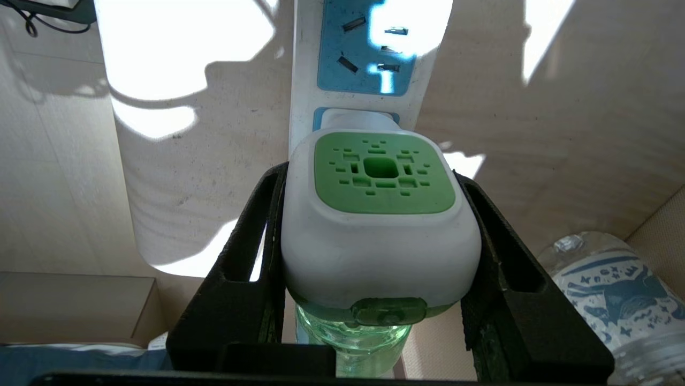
Comparing how far the spot at (609, 50) and the spot at (417, 219) are from the camera, the nearer is the spot at (417, 219).
In the real scene, the spot at (133, 320) and the spot at (63, 154) are separated by 60.7 cm, point to point.
Measured from the camera, the spot at (225, 339) is 6.4 cm away.
The spot at (133, 320) has a depth from the camera of 121.9 cm.
The image puts the spot at (63, 154) at a depth of 101.6 cm.
The camera is separated from the spot at (37, 193) by 108.6 cm.
Along the camera's viewing axis, the spot at (388, 23) is 14.1 cm out.
